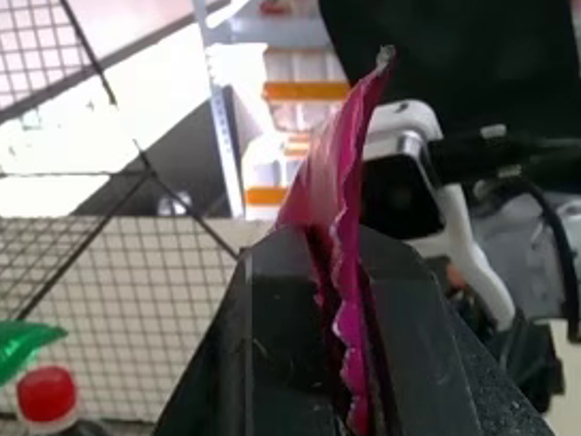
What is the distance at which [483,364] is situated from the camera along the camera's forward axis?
7.3 cm

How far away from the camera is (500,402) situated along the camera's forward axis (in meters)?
0.070

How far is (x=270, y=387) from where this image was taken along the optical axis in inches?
2.65

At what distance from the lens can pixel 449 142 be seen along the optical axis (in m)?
0.299

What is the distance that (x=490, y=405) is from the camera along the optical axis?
0.069 metres

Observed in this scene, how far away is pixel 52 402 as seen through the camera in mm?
396

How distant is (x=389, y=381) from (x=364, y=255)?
0.061ft

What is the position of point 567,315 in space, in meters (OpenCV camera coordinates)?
(0.118, 0.042, 0.370)

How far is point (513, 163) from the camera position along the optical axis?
299mm

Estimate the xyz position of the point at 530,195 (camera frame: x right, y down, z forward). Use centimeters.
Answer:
(10.4, -1.0, 37.4)

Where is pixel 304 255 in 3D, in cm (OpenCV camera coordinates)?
(0.1, 0.4, 8.6)

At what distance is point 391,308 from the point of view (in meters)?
0.076

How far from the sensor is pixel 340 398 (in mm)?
68
